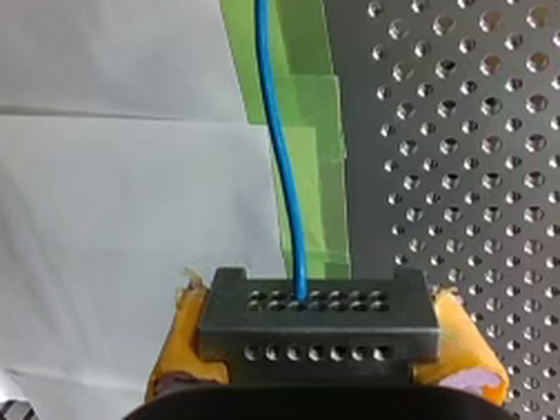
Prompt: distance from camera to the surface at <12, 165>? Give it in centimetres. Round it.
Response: ~43 centimetres

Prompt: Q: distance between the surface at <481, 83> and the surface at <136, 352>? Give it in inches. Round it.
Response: ~13 inches

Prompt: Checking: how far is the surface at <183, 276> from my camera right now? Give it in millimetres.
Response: ~446 millimetres

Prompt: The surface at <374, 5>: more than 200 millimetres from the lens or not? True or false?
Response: true

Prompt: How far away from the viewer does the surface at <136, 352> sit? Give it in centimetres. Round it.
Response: ~52 centimetres

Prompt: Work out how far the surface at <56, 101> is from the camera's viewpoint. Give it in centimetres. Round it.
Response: ~39 centimetres

